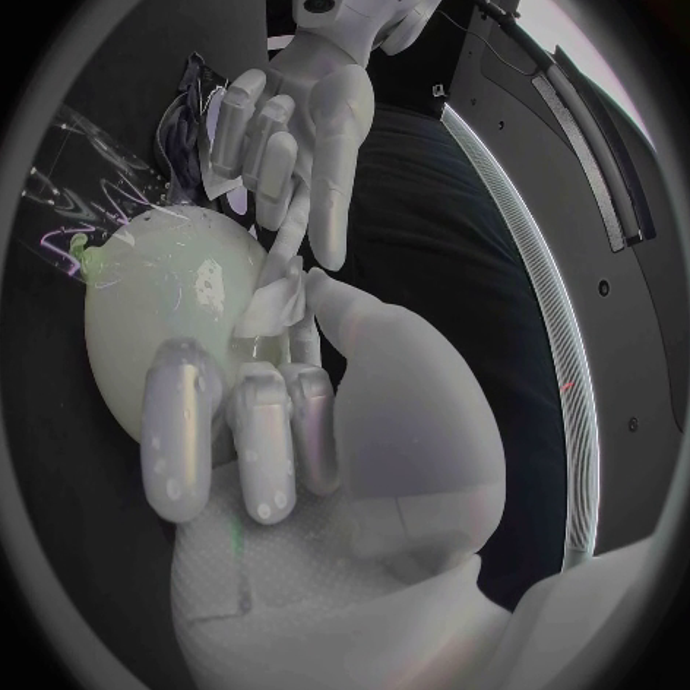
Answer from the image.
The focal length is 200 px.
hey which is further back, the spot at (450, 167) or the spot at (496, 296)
the spot at (450, 167)

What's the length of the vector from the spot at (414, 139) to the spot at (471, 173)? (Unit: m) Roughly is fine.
~0.6 meters

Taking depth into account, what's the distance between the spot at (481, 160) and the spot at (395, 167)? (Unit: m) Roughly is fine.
~1.1 meters

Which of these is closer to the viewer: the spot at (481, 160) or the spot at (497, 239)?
the spot at (497, 239)

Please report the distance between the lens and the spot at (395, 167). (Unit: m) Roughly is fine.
~1.1 meters

